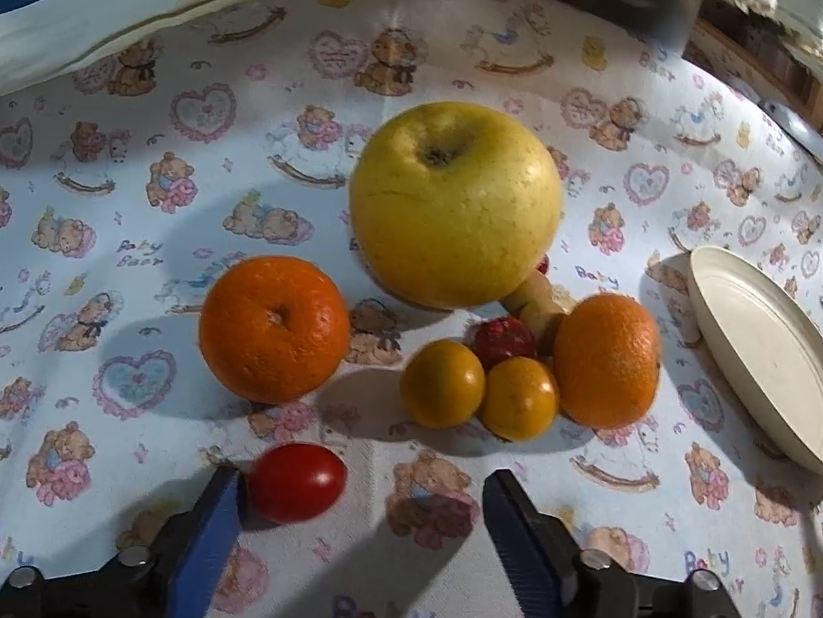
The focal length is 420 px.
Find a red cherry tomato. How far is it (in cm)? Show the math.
Location: (296, 482)
Opposite edges: (247, 483), (345, 483)
Apparent size = 345 - 247 = 98 px
Actual size ≈ 2.7 cm
Depth = focal length × actual size / apparent size = 420 × 2.7 / 98 = 11.6 cm
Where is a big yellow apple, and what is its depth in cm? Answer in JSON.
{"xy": [455, 194], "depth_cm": 12.5}
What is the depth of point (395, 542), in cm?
11.7
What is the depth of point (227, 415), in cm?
14.0
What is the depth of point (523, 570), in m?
0.077
